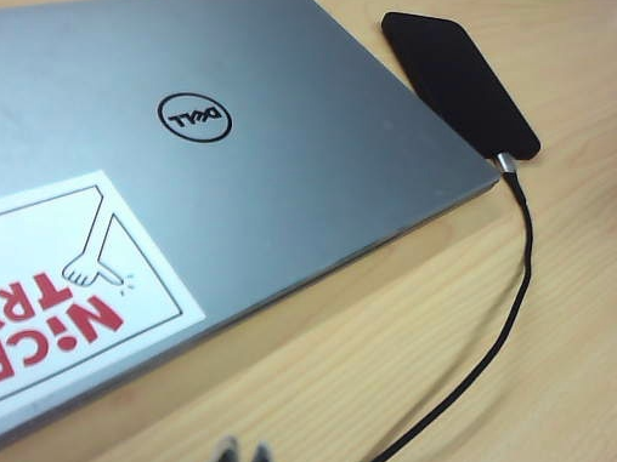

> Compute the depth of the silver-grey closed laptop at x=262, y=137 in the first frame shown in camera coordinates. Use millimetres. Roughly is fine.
About 310 mm
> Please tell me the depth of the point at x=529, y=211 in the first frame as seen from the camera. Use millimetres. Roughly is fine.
About 378 mm
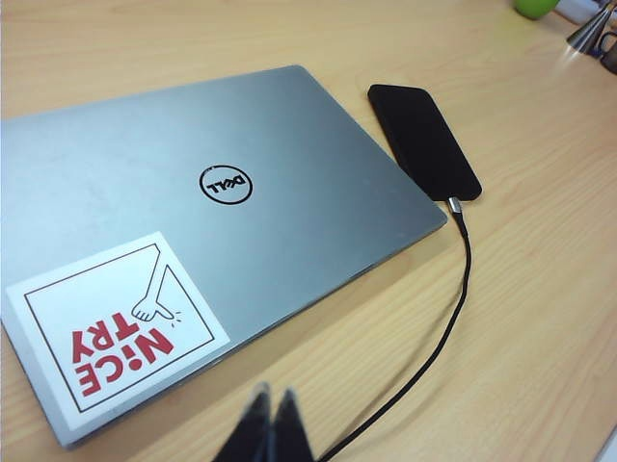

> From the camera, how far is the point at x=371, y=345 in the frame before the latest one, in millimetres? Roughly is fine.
About 268 mm
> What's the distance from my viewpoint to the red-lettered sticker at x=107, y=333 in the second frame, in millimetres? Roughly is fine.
About 246 mm
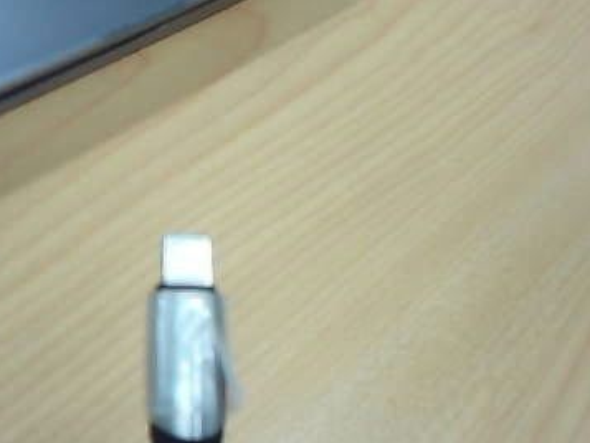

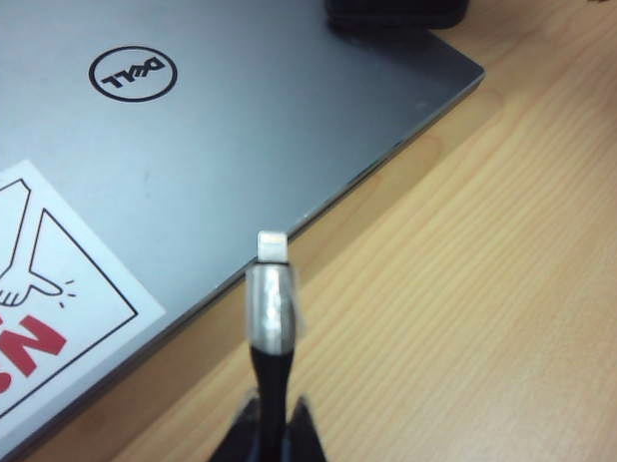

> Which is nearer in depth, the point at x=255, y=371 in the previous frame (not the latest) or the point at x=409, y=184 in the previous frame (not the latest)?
The point at x=255, y=371 in the previous frame (not the latest)
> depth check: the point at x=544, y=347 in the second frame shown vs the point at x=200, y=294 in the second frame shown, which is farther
The point at x=544, y=347 in the second frame shown
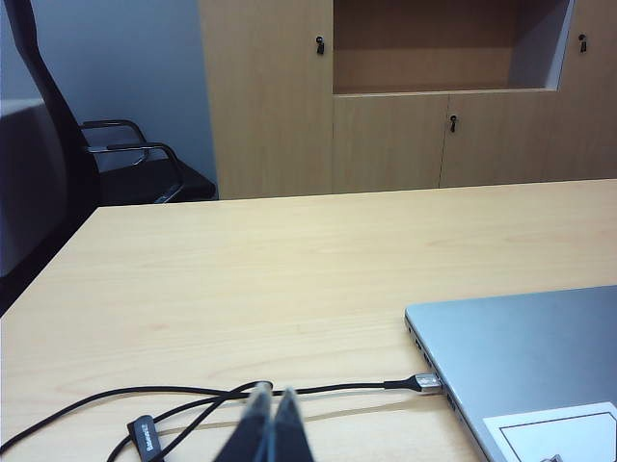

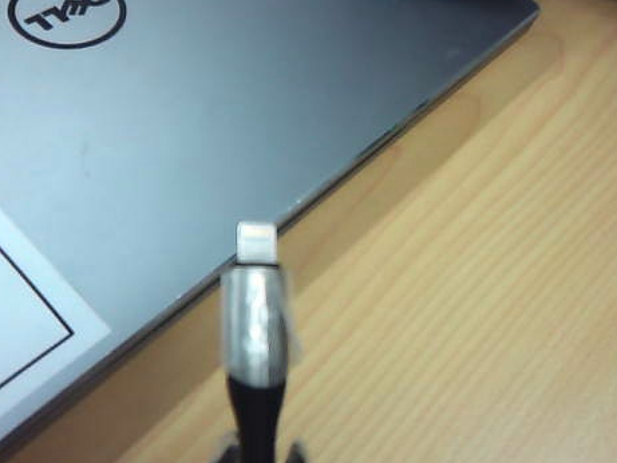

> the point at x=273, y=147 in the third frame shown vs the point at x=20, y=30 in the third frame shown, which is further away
The point at x=273, y=147 in the third frame shown
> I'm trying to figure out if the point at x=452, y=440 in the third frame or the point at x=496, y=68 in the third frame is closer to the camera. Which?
The point at x=452, y=440 in the third frame
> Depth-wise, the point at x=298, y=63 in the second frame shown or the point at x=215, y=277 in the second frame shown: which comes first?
The point at x=215, y=277 in the second frame shown
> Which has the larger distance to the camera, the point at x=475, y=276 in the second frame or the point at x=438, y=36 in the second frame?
The point at x=438, y=36 in the second frame
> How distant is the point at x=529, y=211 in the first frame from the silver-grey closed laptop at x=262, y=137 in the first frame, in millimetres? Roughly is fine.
About 192 mm
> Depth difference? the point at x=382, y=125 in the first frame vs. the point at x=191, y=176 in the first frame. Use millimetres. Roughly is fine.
About 79 mm
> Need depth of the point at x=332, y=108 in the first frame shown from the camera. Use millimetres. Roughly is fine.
About 349 mm
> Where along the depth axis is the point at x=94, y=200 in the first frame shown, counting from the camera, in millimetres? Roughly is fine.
About 247 mm
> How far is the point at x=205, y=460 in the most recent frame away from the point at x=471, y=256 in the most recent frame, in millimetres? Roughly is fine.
About 113 mm
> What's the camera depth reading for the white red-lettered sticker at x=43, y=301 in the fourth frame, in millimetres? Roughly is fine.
About 160 mm
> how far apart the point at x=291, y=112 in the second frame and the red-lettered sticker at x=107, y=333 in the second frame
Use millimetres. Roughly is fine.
About 254 mm
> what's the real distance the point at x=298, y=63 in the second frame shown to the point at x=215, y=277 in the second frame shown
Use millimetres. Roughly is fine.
About 315 mm
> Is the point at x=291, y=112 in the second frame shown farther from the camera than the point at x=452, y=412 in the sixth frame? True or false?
True
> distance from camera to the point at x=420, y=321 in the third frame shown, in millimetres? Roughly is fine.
About 223 mm
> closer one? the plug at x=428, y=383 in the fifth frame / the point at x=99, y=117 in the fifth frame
The plug at x=428, y=383 in the fifth frame
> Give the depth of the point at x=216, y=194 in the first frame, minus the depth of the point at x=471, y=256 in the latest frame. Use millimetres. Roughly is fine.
55 mm
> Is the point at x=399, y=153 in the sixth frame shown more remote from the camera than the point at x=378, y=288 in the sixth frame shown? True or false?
True
